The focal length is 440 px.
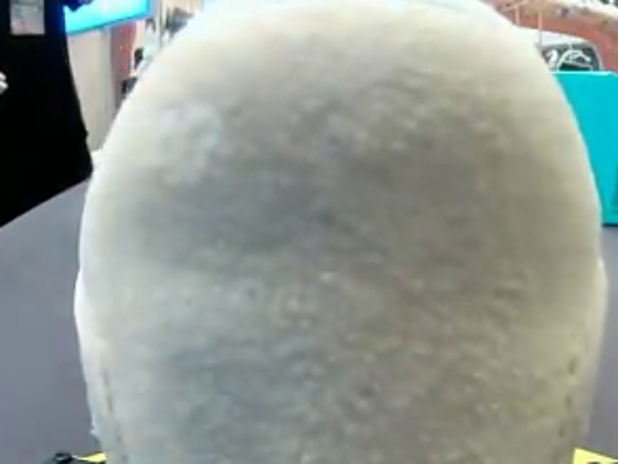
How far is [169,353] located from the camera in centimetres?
4.9

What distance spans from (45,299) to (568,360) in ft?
0.987

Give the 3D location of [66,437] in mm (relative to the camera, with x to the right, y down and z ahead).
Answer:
(-97, 76, 140)

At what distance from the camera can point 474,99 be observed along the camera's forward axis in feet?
0.156

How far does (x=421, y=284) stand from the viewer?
4.7 cm

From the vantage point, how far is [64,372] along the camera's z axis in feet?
0.595

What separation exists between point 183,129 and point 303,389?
0.108ft

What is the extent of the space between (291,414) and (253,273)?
0.016 m

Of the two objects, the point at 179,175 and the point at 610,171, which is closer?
the point at 179,175

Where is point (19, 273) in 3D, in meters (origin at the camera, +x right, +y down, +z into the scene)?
(-0.238, 0.027, 0.305)

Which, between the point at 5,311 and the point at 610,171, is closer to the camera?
the point at 5,311

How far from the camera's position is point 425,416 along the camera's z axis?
45 mm

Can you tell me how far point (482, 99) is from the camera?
1.88 inches

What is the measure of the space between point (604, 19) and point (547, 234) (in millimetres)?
7853

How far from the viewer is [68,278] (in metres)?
0.292

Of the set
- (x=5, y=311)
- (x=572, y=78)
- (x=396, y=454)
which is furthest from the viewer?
(x=572, y=78)

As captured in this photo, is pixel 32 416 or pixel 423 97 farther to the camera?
pixel 32 416

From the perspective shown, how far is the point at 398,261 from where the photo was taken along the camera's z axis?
4.7 cm

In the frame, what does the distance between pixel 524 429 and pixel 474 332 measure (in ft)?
0.050

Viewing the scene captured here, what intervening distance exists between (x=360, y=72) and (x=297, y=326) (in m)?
0.029

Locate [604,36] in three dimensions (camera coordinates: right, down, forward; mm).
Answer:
(4570, -3300, 5426)

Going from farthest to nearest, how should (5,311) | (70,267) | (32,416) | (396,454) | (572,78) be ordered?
(572,78), (70,267), (5,311), (32,416), (396,454)

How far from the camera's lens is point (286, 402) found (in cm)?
4.6
